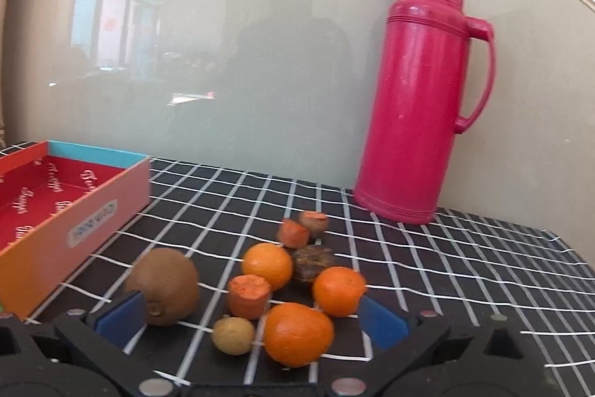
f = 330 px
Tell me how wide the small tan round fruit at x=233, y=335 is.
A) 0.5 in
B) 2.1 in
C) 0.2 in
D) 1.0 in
D
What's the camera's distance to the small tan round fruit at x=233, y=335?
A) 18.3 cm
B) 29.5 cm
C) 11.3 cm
A
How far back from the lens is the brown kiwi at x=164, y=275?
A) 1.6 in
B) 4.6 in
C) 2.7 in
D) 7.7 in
D
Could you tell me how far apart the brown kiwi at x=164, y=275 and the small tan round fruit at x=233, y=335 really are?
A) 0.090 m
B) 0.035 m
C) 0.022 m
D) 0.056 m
D
